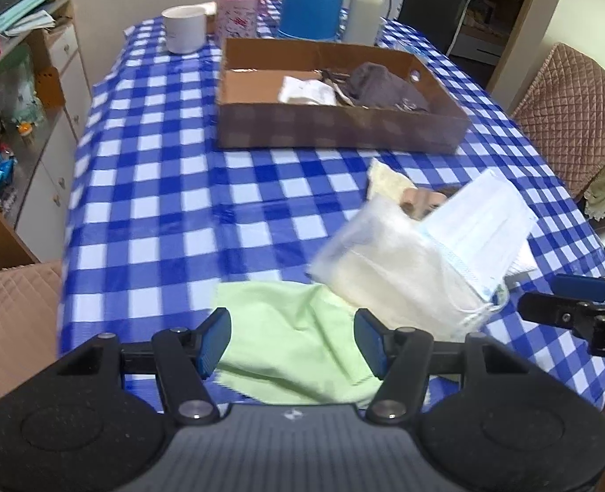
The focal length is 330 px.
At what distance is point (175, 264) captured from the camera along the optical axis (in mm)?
286

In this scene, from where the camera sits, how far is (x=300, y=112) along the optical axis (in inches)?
13.75

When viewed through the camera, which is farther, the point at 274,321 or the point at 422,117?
the point at 422,117

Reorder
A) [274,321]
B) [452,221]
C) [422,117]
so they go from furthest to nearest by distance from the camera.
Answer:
[422,117]
[452,221]
[274,321]

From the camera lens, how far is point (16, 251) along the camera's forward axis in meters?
0.61

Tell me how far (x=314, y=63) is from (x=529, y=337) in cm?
51.5

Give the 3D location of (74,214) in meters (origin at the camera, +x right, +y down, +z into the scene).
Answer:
(-0.254, -0.033, 0.304)

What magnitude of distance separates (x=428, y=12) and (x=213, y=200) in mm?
1132

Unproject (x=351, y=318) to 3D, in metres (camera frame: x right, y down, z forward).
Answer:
(0.040, 0.059, 0.266)

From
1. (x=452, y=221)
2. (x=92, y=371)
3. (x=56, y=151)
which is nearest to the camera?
(x=92, y=371)

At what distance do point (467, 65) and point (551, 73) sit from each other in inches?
98.16

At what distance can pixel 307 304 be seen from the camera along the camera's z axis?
0.883 ft

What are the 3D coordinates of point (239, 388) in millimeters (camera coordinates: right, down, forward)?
(-47, 109, 232)

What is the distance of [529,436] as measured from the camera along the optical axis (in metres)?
0.04

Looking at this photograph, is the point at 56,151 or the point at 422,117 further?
the point at 56,151

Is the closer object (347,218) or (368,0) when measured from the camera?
(347,218)

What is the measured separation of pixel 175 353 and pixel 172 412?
0.03 m

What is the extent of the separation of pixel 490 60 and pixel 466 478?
4.13 metres

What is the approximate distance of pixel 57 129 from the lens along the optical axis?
84.9cm

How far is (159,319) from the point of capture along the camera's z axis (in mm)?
255

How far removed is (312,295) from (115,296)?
0.17 metres

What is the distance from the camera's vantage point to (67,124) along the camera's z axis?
0.93 meters

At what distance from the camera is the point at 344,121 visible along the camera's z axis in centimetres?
36.8
